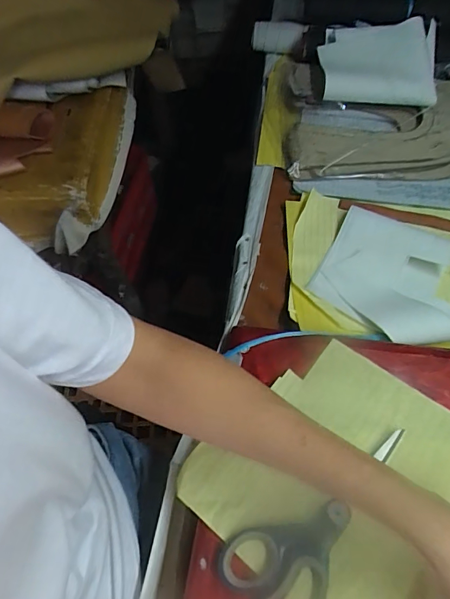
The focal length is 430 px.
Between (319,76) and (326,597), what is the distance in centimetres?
71.4

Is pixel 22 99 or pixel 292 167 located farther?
pixel 22 99

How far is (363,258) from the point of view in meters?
0.53

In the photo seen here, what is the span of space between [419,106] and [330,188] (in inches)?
9.28

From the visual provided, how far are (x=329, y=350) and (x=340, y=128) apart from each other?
0.41 meters

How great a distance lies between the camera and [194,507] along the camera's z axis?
1.170 feet

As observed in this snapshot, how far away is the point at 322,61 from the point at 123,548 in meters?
0.78

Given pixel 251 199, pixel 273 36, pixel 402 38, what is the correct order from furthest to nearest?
pixel 273 36
pixel 402 38
pixel 251 199

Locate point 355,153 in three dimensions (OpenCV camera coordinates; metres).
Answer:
(0.193, -0.216, 0.630)

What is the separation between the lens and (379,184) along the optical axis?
24.48 inches

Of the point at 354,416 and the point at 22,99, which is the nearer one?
the point at 354,416

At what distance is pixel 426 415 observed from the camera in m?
0.40

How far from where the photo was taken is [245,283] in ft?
1.70

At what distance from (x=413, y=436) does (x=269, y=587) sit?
0.584ft

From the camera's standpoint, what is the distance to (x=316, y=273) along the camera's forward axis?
0.52m

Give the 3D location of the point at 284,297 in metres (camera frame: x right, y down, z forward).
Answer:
(0.069, -0.003, 0.498)

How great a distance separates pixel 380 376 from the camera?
419mm

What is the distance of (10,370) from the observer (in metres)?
0.23

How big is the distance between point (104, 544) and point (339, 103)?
2.239 feet

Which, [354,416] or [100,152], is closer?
[354,416]

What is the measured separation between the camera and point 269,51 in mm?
860

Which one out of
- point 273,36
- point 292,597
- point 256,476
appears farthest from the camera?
point 273,36

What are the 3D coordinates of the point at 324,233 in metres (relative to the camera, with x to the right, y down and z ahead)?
(0.130, -0.086, 0.556)
